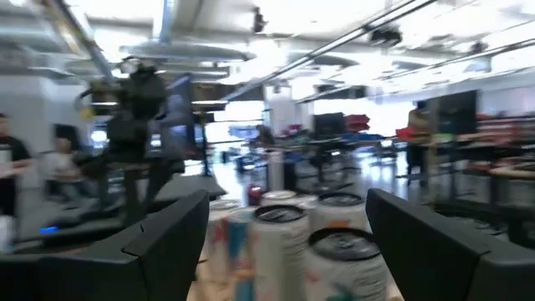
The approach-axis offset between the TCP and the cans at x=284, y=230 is 10.5 centimetres.
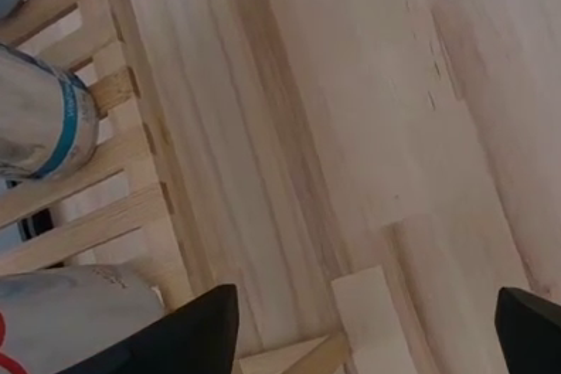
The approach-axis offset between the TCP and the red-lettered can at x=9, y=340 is 0.7 centimetres.
